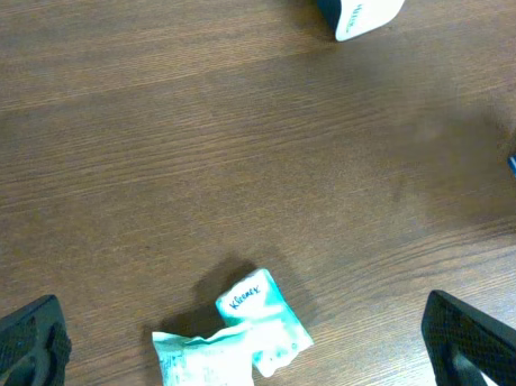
For the fingers to line up with the packet located at (251, 303), the hand should shift 0.4 centimeters right.
From where the picture was taken, the packet located at (251, 303) is about 30.6 centimeters away.
